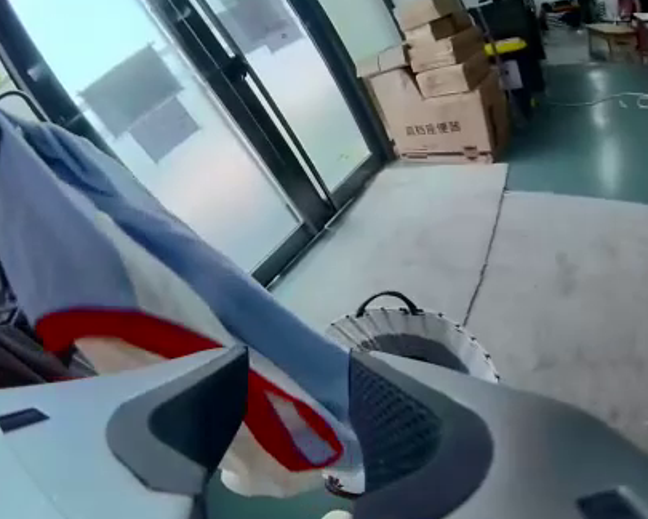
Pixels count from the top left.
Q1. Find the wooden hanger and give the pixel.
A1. I don't see a wooden hanger.

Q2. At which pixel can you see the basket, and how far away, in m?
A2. (420, 335), 0.58 m

